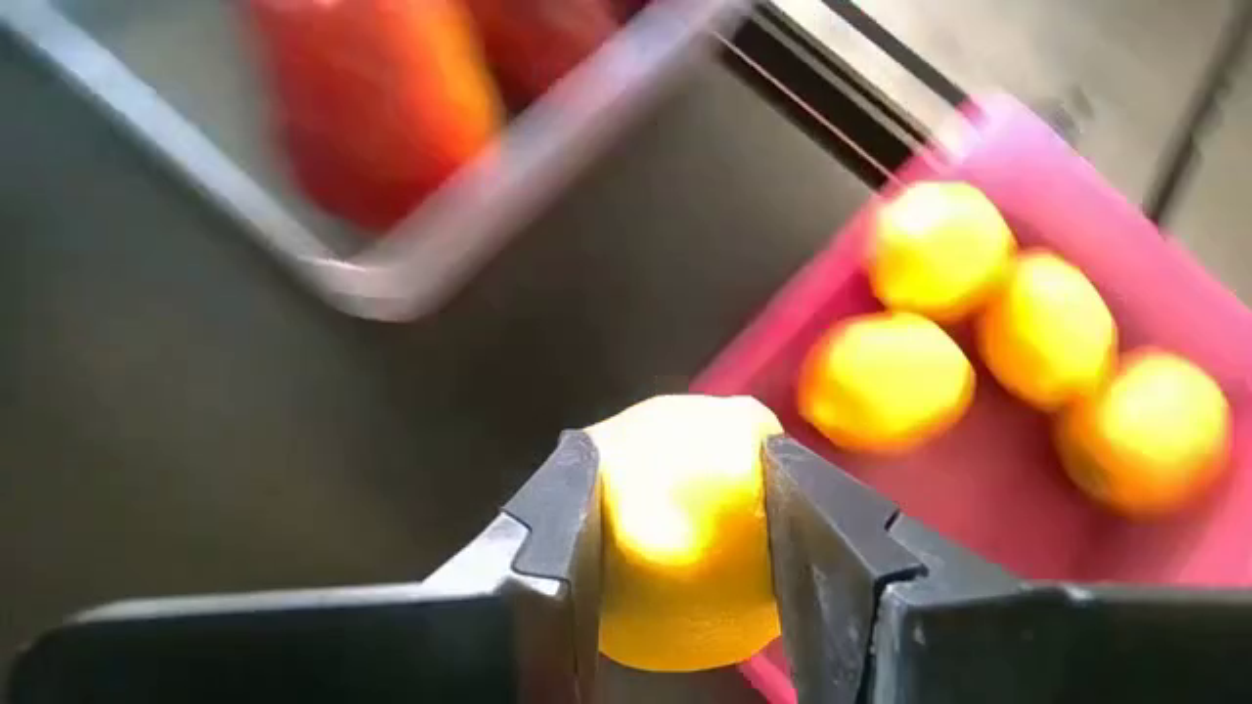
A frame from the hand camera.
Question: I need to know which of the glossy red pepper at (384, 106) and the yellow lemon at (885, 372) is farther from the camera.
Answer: the yellow lemon

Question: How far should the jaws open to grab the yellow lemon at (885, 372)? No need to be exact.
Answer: around 6cm

